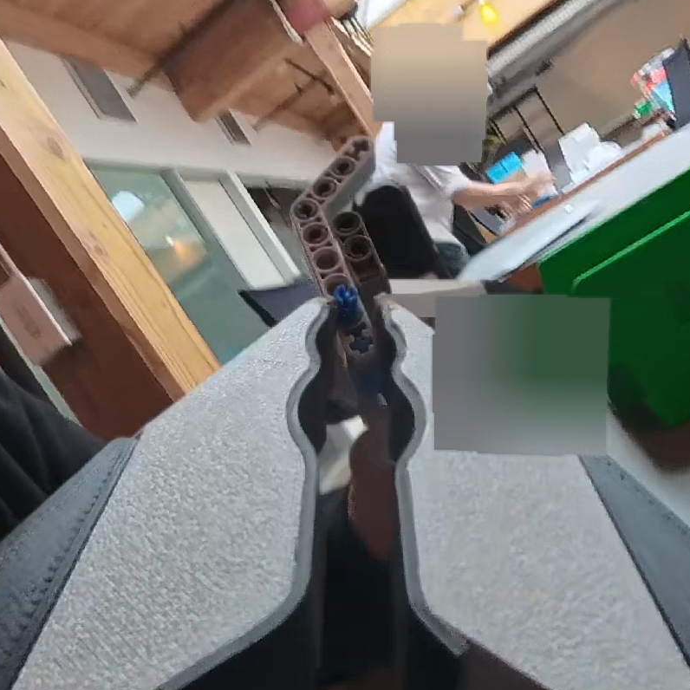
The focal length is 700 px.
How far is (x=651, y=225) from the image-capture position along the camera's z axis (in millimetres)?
548

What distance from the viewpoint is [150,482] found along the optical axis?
88 mm

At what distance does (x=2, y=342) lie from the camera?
2.730 feet

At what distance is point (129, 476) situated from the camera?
0.291 ft

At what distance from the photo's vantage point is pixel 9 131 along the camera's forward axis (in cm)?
103.0

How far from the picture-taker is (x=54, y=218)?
1.023 m

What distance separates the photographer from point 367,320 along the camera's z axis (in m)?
0.152
